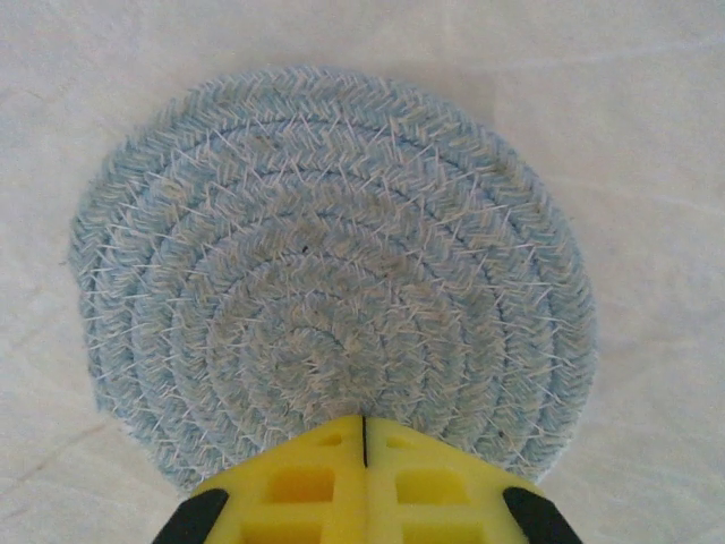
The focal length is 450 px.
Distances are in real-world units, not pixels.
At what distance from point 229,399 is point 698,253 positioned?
0.322 feet

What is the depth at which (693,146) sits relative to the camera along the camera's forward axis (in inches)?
2.99

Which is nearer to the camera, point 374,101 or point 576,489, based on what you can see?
point 374,101

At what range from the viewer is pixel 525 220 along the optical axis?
81mm

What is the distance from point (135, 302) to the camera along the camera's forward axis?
0.094 metres

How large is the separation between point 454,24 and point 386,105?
0.057ft

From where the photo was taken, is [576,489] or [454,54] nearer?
[454,54]

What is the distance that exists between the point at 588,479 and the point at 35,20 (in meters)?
0.145

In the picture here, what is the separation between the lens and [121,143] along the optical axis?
0.086 m

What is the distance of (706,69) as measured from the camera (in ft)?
0.238

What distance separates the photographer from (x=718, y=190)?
0.078 metres

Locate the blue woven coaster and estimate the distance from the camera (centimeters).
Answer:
(327, 272), 8.8 centimeters

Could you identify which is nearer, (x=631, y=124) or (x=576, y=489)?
(x=631, y=124)

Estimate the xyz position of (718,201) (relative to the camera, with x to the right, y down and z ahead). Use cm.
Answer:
(6.4, -1.3, 7.8)

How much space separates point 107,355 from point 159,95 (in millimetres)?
58

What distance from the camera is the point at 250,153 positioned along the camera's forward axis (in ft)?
0.267

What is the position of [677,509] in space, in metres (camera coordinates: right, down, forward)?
(0.071, 0.052, 0.098)

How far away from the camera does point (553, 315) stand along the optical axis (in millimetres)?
85
